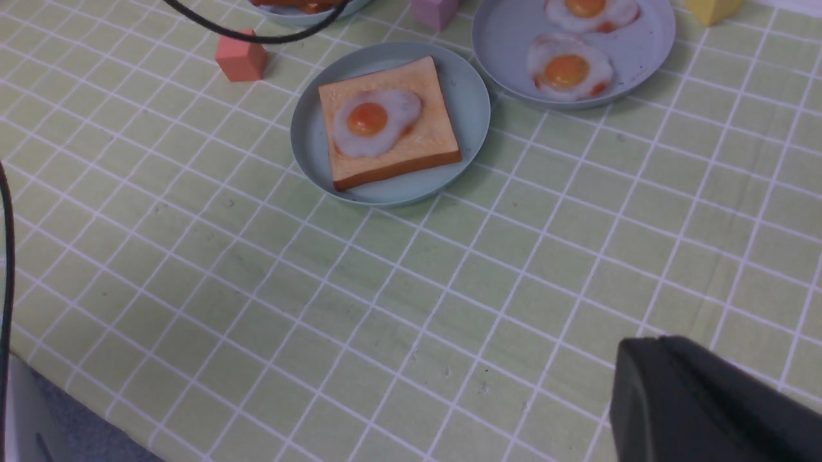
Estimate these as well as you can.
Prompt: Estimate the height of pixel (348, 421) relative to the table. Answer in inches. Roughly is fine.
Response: 0 inches

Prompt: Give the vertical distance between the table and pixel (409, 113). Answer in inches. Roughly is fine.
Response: 1 inch

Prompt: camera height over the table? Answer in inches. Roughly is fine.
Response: 17 inches

